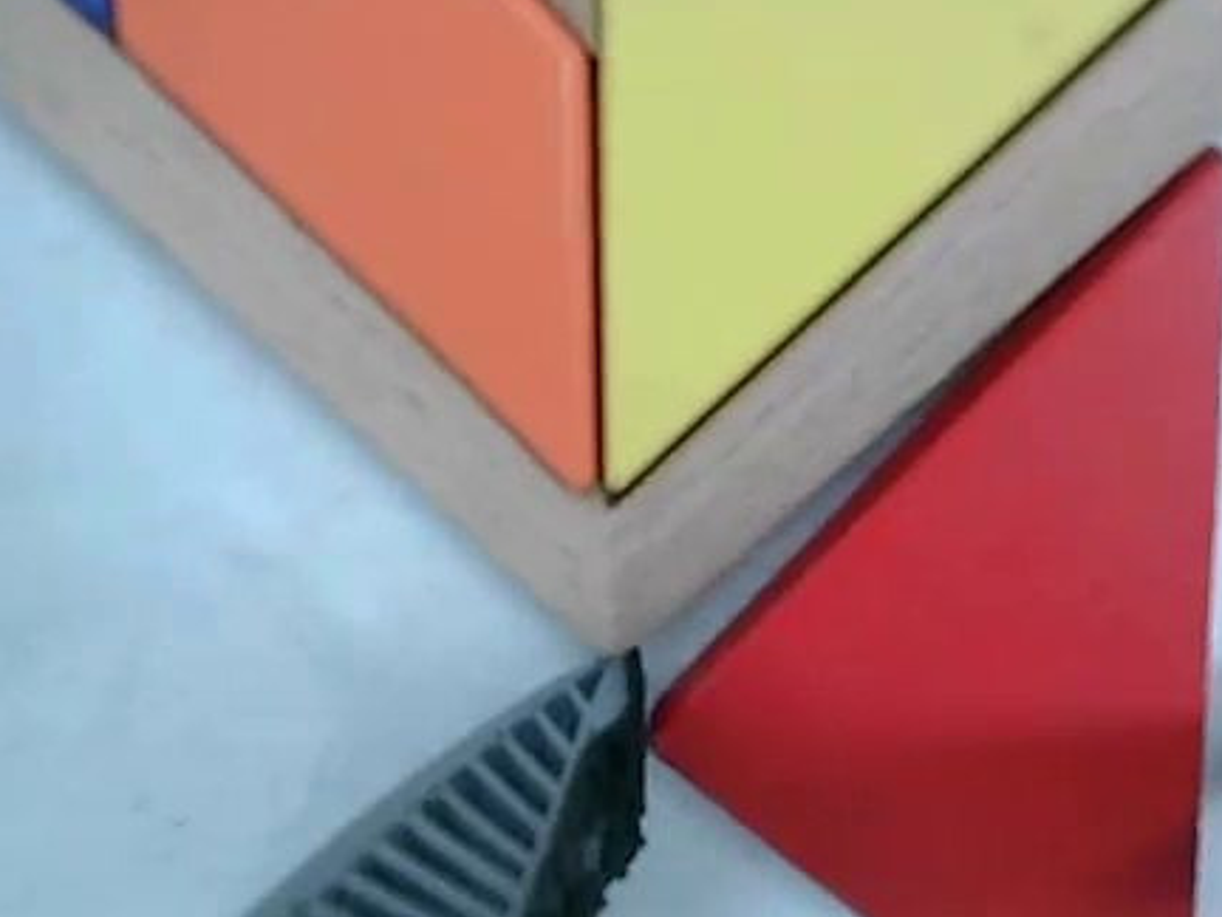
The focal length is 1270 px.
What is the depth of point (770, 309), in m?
0.105
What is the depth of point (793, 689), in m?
0.117
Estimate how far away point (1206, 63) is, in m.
0.097
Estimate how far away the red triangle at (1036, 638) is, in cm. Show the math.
Actual size ≈ 4.2 cm
Endpoints: (737, 619), (1208, 649)
Size in pixels = √((1208 − 737)² + (649 − 619)²) = 472 px
Depth = focal length × actual size ÷ size in pixels = 1270 × 4.2 ÷ 472 = 11.3 cm
